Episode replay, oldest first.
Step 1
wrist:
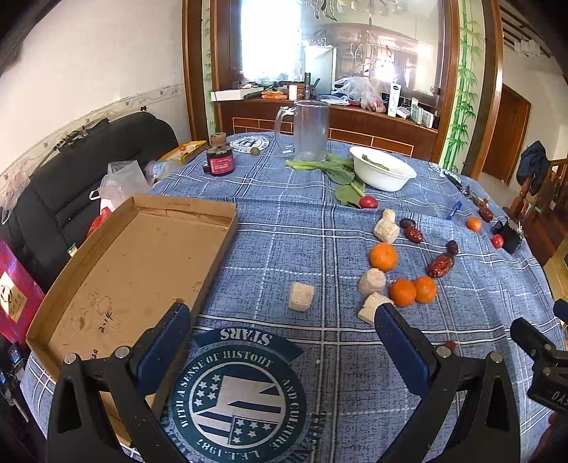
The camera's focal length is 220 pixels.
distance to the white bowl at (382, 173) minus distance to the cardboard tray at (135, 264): 117 millimeters
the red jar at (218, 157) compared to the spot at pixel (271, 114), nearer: the red jar at (218, 157)
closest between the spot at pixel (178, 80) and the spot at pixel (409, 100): the spot at pixel (409, 100)
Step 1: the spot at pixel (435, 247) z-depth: 289 millimeters
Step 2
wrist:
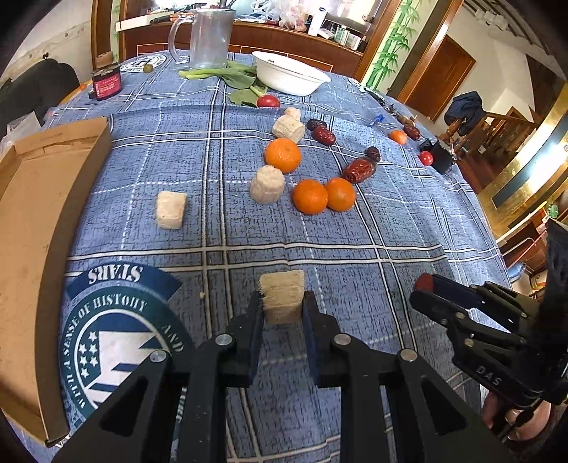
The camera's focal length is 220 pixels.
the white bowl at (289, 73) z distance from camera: 271 millimeters
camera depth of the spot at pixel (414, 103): 3241 millimeters
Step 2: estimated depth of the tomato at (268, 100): 255 millimeters
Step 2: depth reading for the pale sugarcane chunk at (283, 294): 107 millimeters
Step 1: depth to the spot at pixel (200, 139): 1358 millimeters
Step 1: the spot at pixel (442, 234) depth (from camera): 309 millimeters
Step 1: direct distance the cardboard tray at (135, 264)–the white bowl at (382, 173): 427 millimeters
